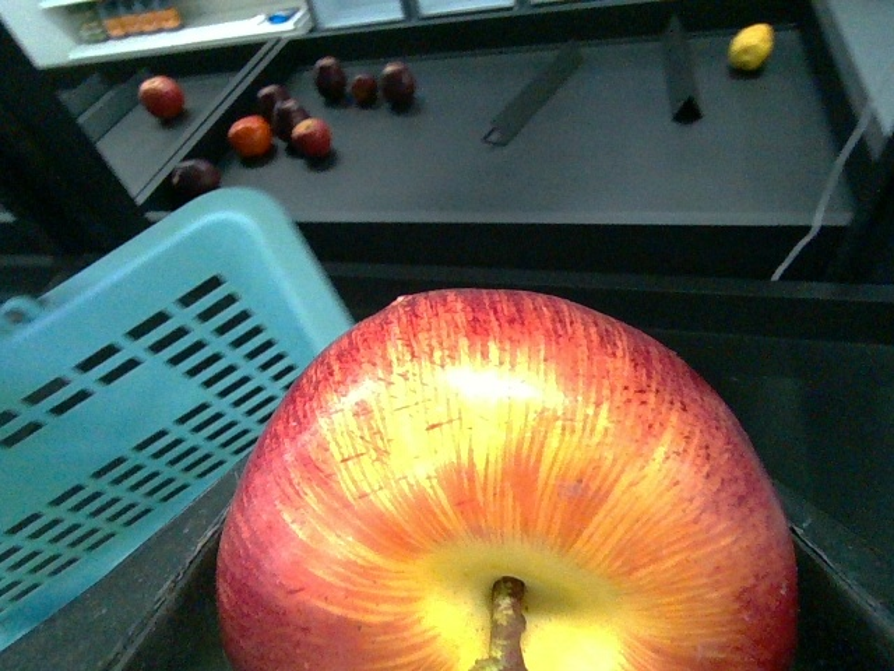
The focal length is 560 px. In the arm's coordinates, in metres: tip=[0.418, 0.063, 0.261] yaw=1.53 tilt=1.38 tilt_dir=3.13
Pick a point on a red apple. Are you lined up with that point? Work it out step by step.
Red apple: pixel (509, 491)
Where the gripper would land, going straight down: (491, 467)
Error right in the image ≈ 0.004 m
Error up in the image ≈ -0.027 m
Image right, in the arm's axes = (cos(yaw), sin(yaw)) = (cos(1.53), sin(1.53)) = (0.041, 0.999)
Image up, in the arm's axes = (-sin(yaw), cos(yaw)) = (-0.999, 0.041)
Move = error right · image right + error up · image up = 0.004 · (0.041, 0.999) + (-0.027) · (-0.999, 0.041) = (0.027, 0.003) m
Target = tip + move = (0.418, 0.063) + (0.027, 0.003) = (0.445, 0.066) m
Distance to move = √(0.027² + 0.003²) = 0.027 m
Lined up (within 0.02 m)? 0.027 ≥ 0.02, so no
